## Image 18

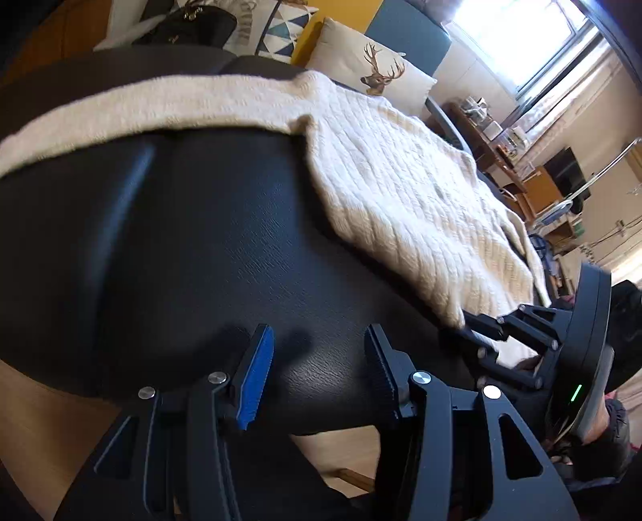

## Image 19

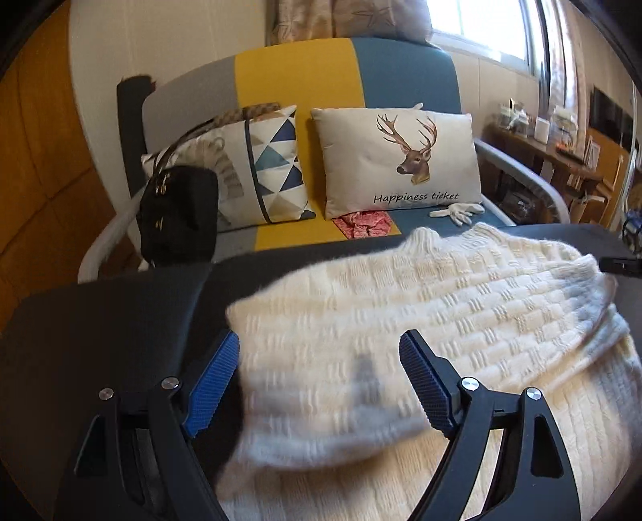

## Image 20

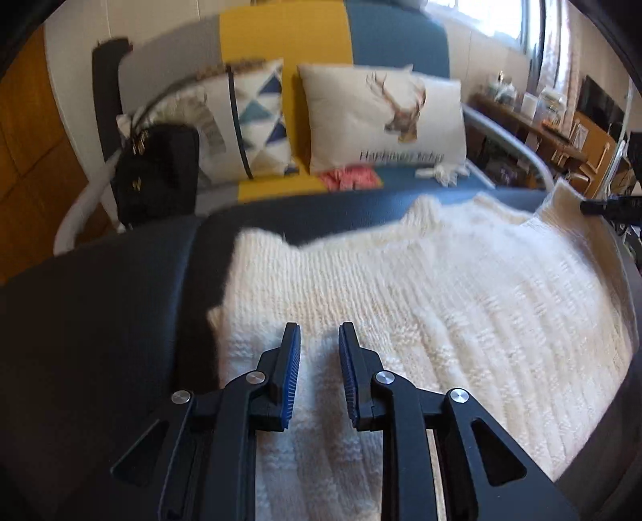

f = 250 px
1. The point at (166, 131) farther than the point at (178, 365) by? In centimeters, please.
26.9
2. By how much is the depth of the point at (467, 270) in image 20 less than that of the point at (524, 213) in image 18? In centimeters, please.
134.4
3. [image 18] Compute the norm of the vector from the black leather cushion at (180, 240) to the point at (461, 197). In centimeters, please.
41.3
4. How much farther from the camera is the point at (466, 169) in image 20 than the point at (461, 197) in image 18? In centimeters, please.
28.2
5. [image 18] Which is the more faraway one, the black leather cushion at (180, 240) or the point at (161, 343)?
black leather cushion at (180, 240)
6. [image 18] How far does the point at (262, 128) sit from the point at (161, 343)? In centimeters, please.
21.4
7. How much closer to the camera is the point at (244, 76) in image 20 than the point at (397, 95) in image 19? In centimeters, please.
15.5
